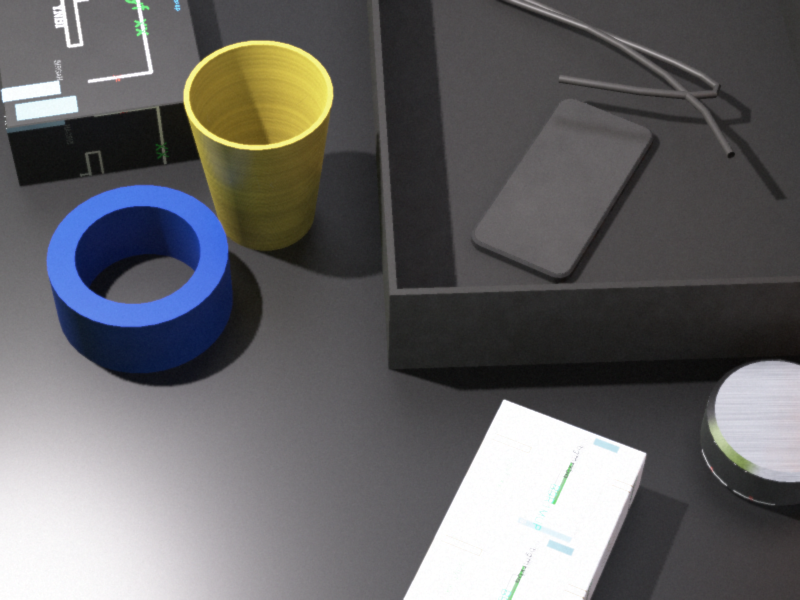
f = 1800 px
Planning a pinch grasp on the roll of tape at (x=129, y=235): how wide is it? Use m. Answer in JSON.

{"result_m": 0.106}

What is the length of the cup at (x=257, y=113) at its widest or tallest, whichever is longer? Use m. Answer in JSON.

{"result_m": 0.131}

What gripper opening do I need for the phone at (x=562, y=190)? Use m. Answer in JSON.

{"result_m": 0.071}

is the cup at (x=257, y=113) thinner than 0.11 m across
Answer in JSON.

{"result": true}

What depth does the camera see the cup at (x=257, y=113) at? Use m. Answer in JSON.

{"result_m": 1.149}

